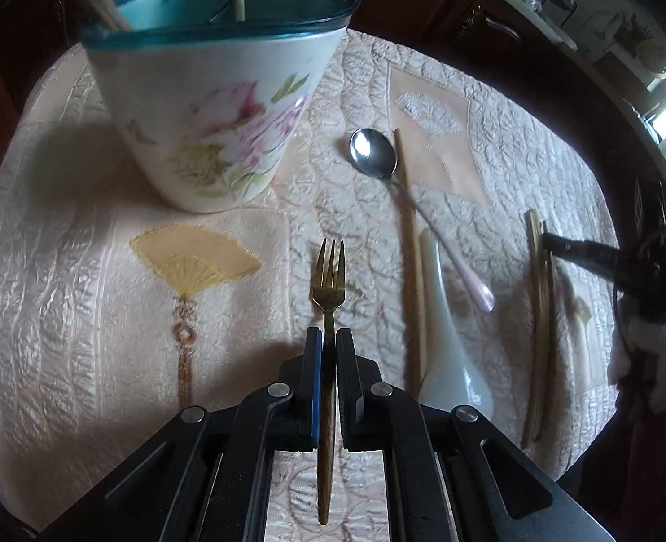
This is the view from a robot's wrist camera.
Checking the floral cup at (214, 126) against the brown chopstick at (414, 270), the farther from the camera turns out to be the brown chopstick.
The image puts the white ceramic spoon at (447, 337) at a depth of 15.9 centimeters.
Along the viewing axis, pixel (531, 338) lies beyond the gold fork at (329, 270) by 3.5 centimeters.
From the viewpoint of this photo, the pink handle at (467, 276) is 18.4 centimeters away.
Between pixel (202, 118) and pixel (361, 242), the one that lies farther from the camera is pixel (361, 242).
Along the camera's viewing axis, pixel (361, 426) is 6.9 centimeters out.
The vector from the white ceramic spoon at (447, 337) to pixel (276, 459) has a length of 12.1 centimeters.
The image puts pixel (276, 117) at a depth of 9.9 centimeters.
